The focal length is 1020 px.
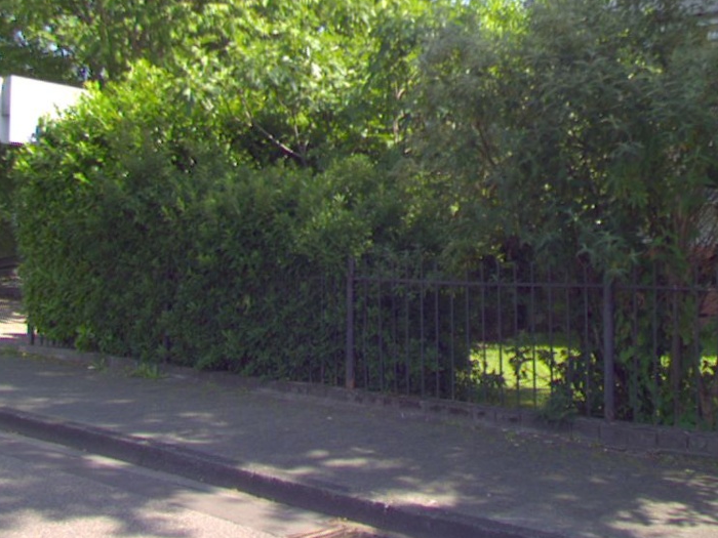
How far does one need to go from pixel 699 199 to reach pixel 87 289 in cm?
641

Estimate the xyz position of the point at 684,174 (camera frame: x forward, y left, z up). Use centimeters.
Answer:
(663, -211, 60)

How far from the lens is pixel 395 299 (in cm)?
836

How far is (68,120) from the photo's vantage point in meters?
10.6

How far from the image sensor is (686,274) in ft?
22.1

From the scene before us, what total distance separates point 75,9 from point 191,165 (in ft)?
29.8

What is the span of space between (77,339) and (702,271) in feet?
22.0

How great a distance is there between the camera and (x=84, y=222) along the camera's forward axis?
10.4 metres

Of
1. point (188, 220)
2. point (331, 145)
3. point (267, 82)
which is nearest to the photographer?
point (188, 220)

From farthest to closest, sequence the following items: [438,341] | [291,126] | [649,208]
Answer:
[291,126]
[438,341]
[649,208]

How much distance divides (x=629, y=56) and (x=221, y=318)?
4.41 meters

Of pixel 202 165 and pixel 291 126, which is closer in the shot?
pixel 202 165

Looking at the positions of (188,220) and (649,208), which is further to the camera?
(188,220)

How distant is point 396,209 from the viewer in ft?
28.8

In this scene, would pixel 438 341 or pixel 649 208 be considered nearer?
pixel 649 208

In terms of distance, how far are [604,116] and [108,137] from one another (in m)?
5.83

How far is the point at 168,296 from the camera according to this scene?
982 centimetres

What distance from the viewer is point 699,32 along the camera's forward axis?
707 centimetres

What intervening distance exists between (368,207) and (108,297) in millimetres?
2959

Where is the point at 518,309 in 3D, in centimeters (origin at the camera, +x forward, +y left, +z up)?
(900, -139, -34)

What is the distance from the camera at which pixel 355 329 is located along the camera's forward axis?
8453mm

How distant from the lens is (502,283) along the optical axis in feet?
24.7

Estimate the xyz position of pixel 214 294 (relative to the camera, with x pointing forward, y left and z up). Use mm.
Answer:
(9315, 1308, -217)
